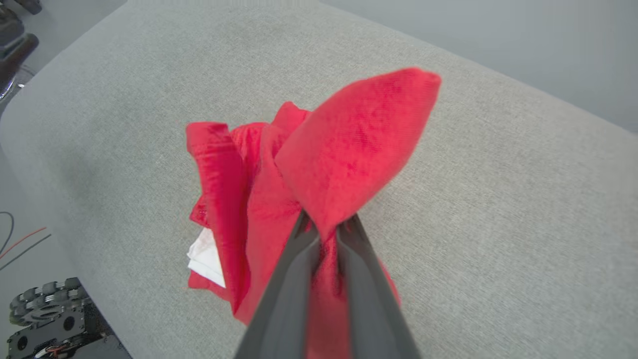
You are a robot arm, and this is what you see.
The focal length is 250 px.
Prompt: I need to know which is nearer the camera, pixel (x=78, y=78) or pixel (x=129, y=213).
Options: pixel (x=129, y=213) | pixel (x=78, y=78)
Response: pixel (x=129, y=213)

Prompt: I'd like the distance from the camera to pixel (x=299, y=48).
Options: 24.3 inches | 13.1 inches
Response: 13.1 inches

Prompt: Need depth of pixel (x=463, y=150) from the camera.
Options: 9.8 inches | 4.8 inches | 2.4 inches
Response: 9.8 inches

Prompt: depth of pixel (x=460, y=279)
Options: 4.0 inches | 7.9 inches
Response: 7.9 inches

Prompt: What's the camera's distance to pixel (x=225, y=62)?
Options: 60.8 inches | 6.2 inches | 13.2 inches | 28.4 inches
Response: 13.2 inches

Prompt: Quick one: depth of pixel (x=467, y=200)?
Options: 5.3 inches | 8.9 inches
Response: 8.9 inches

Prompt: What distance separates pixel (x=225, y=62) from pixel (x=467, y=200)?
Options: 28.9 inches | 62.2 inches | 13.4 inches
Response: 13.4 inches

